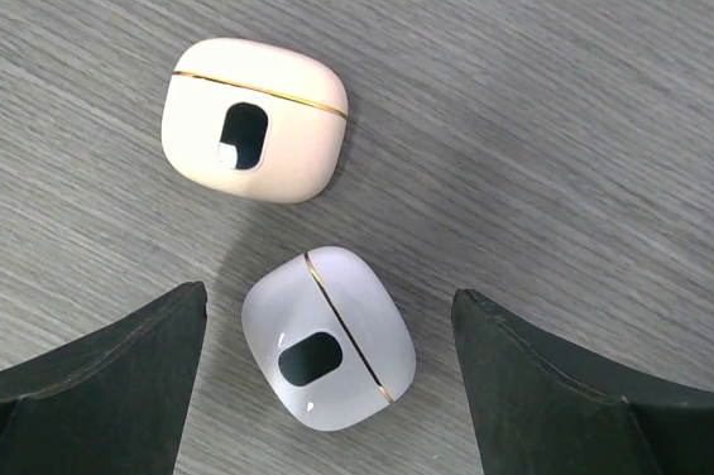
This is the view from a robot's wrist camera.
1. will need to grip the cream charging case near column 255, row 111, how wide is it
Side to side, the width of the cream charging case near column 255, row 111 is about 5.2 centimeters.
